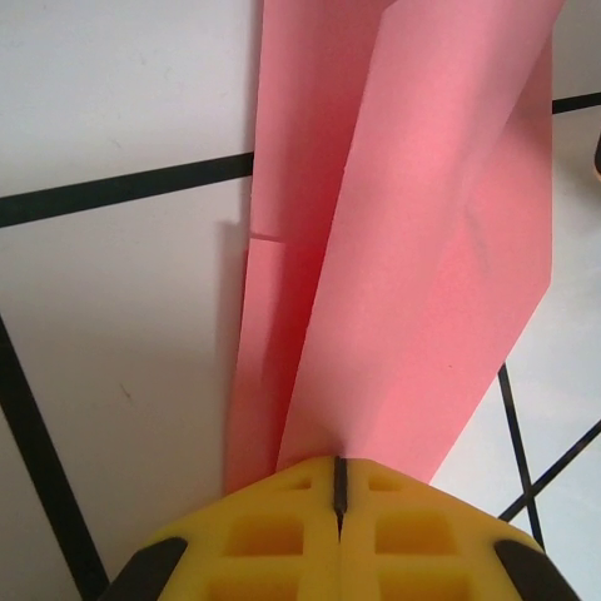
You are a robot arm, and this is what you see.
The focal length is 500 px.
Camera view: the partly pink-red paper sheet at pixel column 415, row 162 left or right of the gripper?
right
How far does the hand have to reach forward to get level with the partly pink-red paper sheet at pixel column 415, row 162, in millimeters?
21
